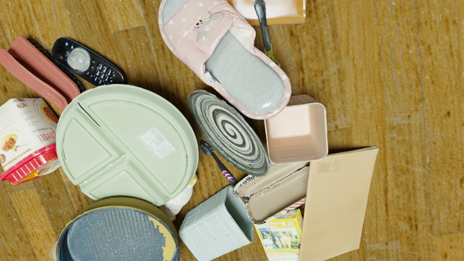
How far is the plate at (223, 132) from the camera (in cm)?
54.2
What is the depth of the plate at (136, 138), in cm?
53.1
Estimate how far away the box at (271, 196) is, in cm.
59.1
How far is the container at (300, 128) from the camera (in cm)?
54.3
